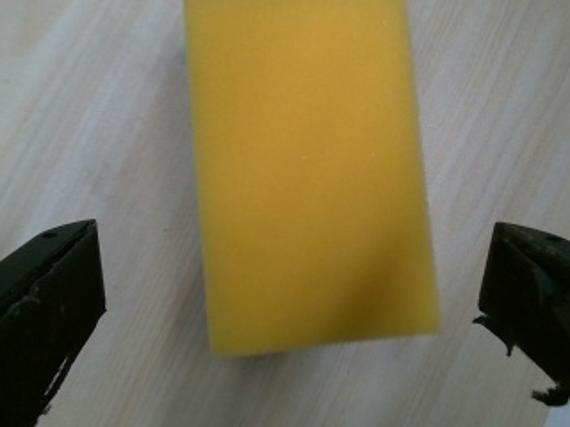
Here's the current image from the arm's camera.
[request] At what distance from the camera does the surface at <100, 72> appear?
[reply] ~0.141 metres.
[request] Could you tell me how far apart the surface at <114, 324> and the surface at <159, 95> really are?
[reply] ~0.088 metres.
[request] Tell me which of the sponge at pixel <310, 168> and the surface at <66, 27> is more distant from the lens. Answer "skip" if you can't see it.
[reply] The surface at <66, 27>.
